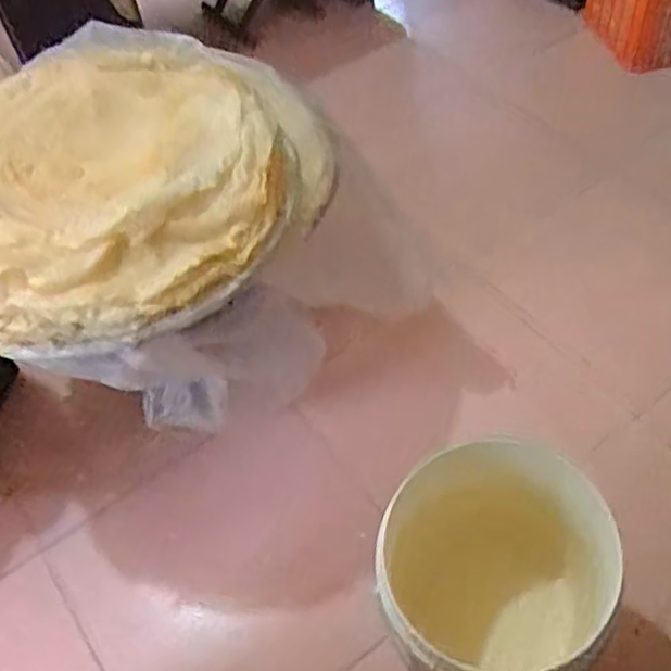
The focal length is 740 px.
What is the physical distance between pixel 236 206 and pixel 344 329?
1.488ft

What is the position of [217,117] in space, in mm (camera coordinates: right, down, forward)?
(-172, -324, 1109)

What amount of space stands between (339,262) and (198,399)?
44.3 centimetres

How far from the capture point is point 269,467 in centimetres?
136.9

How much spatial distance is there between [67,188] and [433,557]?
766 mm

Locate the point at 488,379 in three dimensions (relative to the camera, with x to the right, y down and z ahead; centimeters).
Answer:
(29.8, 8.4, 142.0)

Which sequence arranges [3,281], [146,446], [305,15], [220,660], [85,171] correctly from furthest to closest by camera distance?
[305,15], [146,446], [220,660], [85,171], [3,281]

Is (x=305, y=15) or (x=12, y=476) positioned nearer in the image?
(x=12, y=476)

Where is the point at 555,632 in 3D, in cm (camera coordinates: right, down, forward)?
(32.9, 44.1, 109.3)

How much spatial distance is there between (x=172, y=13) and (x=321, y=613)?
1.931 metres

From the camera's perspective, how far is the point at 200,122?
1.114m

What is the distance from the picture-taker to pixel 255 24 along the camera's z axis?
94.77 inches

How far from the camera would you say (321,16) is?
2.400 m

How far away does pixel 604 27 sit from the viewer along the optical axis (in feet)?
7.371

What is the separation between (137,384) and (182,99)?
44.2 cm

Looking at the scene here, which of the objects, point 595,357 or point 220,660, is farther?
point 595,357

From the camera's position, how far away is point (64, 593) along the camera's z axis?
1.357 m

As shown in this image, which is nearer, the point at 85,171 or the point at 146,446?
the point at 85,171

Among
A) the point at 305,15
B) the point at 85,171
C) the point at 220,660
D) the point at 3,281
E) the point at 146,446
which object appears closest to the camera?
the point at 3,281

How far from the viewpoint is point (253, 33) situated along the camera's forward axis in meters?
2.474

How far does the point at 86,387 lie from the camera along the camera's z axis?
4.925 feet

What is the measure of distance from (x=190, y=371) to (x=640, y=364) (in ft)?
2.839

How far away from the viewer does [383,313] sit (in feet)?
4.750
